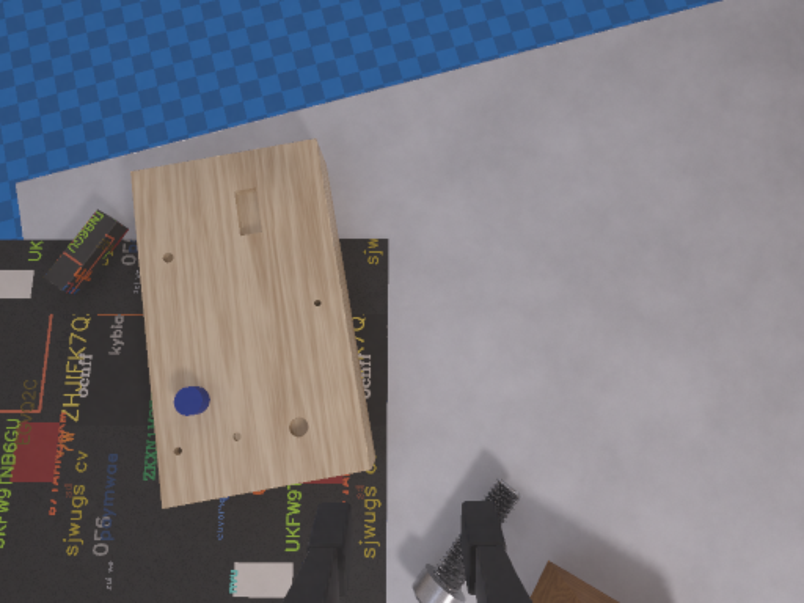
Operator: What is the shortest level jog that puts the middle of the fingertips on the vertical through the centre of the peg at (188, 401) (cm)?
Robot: Around 13.3 centimeters
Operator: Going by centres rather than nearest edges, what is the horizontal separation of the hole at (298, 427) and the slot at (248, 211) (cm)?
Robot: Around 14.2 centimeters
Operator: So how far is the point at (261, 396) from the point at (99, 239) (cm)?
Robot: Around 16.8 centimeters
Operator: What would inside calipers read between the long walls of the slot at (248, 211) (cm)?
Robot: Around 1.4 centimeters
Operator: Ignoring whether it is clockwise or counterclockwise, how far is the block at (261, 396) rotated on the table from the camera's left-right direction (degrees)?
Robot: Around 80°
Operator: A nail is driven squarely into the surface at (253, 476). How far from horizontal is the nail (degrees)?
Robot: Around 90°
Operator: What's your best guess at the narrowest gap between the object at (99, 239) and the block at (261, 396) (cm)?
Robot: Around 2.6 centimeters
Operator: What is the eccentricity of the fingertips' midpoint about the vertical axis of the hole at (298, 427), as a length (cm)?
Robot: Around 6.8 centimeters
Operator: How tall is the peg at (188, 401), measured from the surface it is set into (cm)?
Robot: Around 1.1 centimeters
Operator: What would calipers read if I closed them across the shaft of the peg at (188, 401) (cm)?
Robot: Around 1.7 centimeters
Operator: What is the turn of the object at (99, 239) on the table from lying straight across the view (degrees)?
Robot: Around 56°
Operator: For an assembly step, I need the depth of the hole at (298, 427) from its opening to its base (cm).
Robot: Around 0.7 centimeters
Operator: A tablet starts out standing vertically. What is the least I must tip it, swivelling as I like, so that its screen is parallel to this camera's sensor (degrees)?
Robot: Around 80°
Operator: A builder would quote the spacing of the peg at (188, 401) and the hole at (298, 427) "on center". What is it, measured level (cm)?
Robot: Around 6.5 centimeters
